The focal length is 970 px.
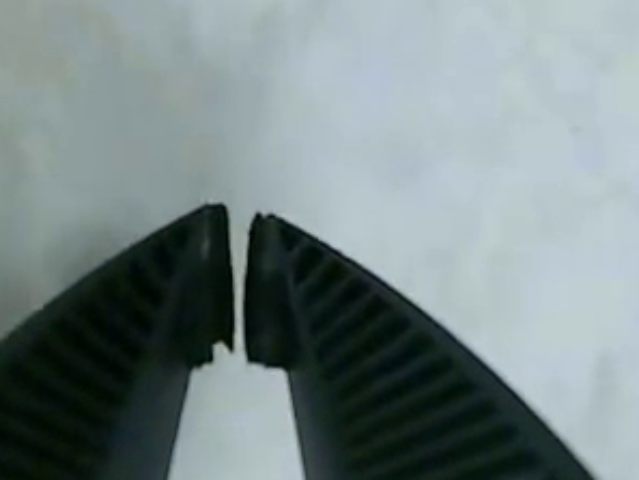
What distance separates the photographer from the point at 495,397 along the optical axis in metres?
0.101

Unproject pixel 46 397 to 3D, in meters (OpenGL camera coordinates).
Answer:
(-0.027, -0.016, -0.099)

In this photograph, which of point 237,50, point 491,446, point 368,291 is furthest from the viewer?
point 237,50

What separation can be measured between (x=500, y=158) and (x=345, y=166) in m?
0.023

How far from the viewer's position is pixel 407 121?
0.141 metres

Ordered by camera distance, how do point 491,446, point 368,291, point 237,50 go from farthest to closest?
point 237,50
point 368,291
point 491,446

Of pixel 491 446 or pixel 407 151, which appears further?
pixel 407 151

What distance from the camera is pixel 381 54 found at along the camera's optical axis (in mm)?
141

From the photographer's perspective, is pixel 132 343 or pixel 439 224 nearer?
pixel 132 343

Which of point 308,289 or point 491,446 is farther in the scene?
point 308,289

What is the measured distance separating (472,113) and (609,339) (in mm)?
38

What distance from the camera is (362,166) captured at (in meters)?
0.141

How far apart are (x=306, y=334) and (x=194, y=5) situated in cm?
5.6

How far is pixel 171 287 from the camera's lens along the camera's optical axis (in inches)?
4.61

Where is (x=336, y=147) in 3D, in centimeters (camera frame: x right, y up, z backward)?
(0.3, 1.4, -14.1)

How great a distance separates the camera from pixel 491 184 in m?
0.142

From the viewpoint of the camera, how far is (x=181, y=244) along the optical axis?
0.125 meters

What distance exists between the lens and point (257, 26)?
14.0cm

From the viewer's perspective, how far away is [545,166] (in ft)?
0.468

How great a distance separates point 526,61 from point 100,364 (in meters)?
0.076

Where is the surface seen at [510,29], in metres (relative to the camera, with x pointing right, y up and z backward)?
(0.028, 0.031, -0.141)

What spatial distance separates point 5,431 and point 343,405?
0.108 feet
